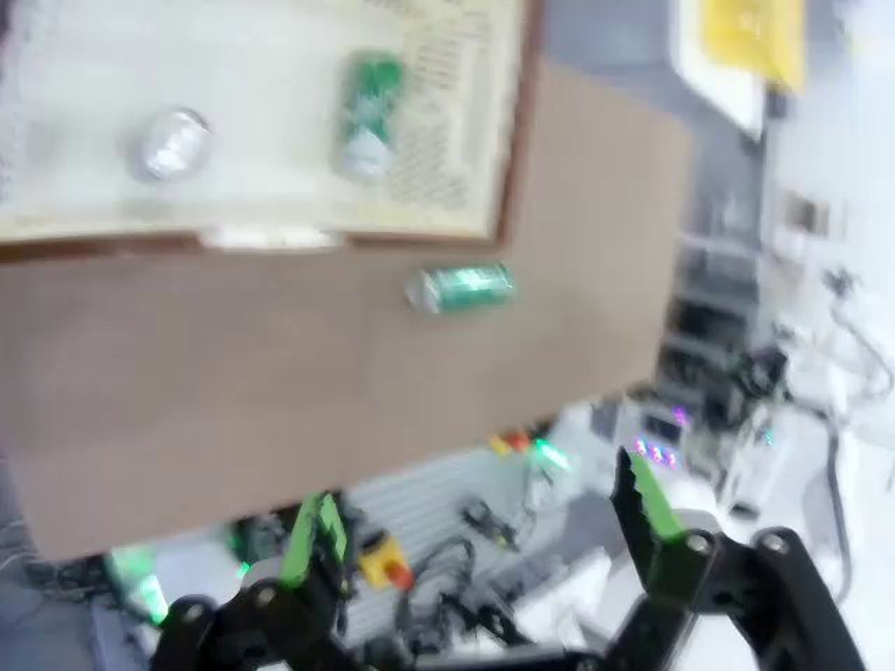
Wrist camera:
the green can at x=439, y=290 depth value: 58 cm.
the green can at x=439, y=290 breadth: 5 cm.
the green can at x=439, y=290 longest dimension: 14 cm.
